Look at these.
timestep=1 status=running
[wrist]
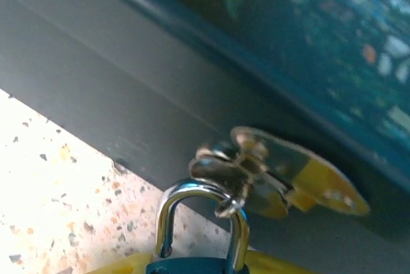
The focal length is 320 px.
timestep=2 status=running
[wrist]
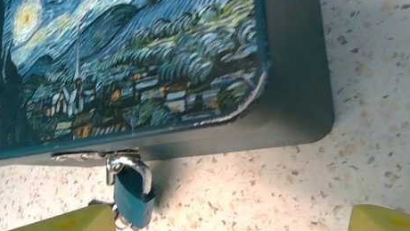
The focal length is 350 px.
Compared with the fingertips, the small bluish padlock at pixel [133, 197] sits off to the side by 5 cm left.
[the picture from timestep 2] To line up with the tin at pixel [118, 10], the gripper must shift left.
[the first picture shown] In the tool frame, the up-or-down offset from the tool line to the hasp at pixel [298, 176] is 5 cm up.
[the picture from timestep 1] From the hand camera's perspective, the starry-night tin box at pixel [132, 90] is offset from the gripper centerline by 6 cm up.
